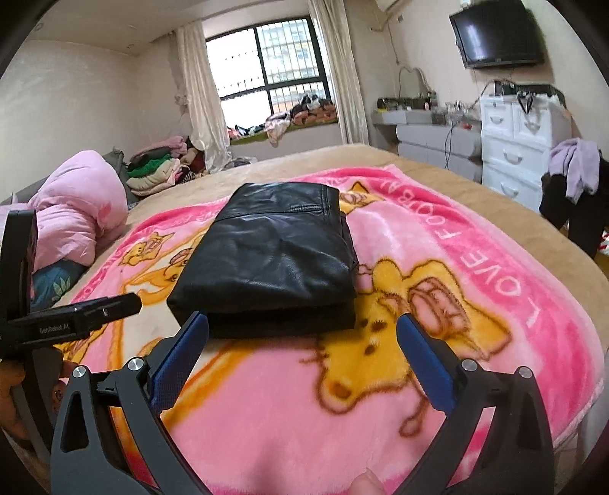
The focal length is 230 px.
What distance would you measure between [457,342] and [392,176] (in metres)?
0.55

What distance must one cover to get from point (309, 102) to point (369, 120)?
0.78m

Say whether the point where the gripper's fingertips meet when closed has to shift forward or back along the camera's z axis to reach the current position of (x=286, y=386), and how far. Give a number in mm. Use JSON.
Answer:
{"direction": "forward", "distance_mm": 52}

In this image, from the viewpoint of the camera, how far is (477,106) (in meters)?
1.03

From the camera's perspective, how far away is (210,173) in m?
2.40

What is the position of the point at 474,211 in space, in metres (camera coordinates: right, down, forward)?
(0.339, -0.076, 0.365)

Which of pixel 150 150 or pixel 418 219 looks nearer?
pixel 418 219

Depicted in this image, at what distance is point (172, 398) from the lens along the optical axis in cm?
6.3

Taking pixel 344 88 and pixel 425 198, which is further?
pixel 344 88

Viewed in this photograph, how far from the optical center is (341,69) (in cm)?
212.2

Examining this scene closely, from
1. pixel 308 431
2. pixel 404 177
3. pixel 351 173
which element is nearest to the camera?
pixel 308 431

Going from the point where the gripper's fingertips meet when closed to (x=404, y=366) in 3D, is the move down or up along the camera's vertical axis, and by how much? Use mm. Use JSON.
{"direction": "down", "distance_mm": 59}

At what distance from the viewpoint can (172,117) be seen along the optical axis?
7.507ft

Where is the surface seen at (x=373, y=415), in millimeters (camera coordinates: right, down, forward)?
(52, 120, 134)

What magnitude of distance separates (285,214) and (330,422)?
25.1cm

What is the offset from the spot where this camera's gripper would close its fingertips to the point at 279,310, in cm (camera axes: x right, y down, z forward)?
(-2.4, 2.4, 10.0)

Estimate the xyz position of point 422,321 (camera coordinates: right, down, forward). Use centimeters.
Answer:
(12.0, 7.1, 20.5)

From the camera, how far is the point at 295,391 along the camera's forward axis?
174 millimetres

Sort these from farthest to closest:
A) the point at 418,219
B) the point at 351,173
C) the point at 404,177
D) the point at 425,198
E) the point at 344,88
the point at 344,88 → the point at 351,173 → the point at 404,177 → the point at 425,198 → the point at 418,219

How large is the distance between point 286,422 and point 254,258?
0.16m

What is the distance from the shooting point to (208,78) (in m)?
2.09

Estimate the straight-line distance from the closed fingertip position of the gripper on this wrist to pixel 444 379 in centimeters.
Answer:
8.4

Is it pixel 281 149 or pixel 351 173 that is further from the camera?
pixel 281 149

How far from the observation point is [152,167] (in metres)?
1.74

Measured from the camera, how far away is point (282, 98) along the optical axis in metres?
2.97

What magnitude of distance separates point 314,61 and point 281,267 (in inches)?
149.07

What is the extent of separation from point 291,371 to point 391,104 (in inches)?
119.66
